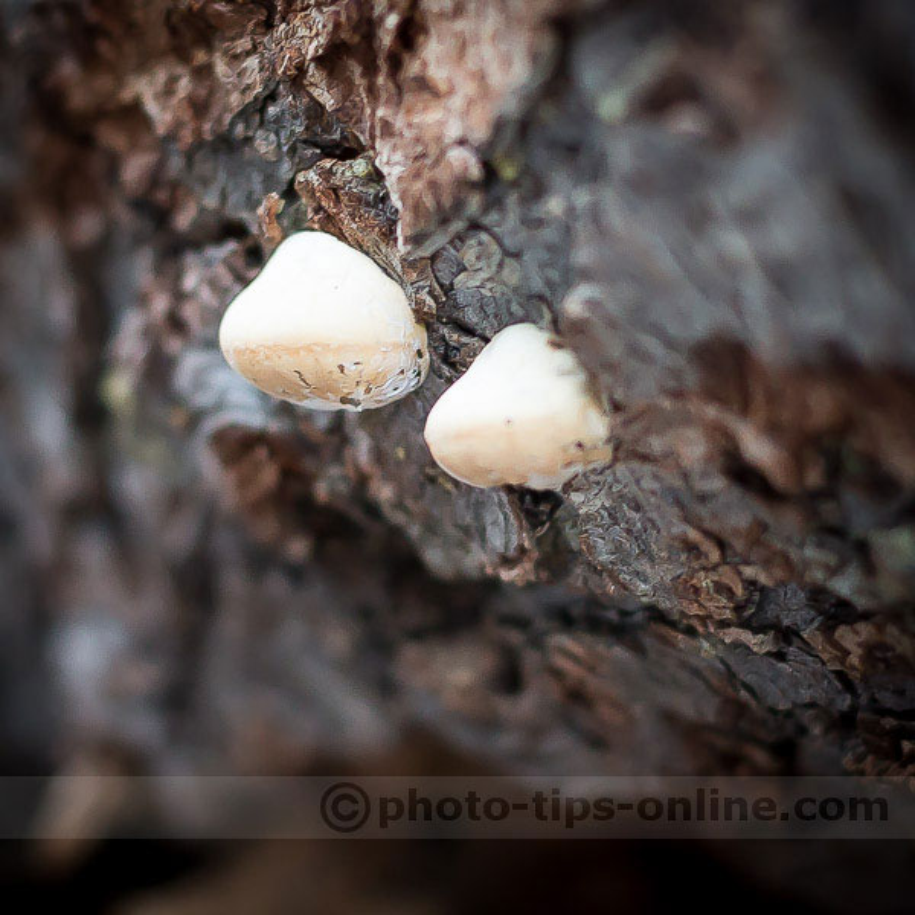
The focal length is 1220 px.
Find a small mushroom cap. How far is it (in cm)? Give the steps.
Position in the image: (325, 328)
Endpoints: (235, 298), (427, 363)
Size in pixels = sqrt((427 - 235)**2 + (363 - 298)**2) = 203 px
Actual size ~ 2.5 cm
Depth = focal length * actual size / size in pixels = 1220 * 2.5 / 203 = 15.0 cm
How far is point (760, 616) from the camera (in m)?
0.159
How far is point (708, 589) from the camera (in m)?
0.158
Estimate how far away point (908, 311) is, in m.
0.118
